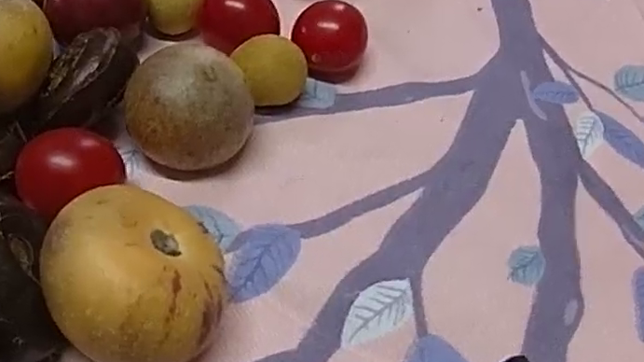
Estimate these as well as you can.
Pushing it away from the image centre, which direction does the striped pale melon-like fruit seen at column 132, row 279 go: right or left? left
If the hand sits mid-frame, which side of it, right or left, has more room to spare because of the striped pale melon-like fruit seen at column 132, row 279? right
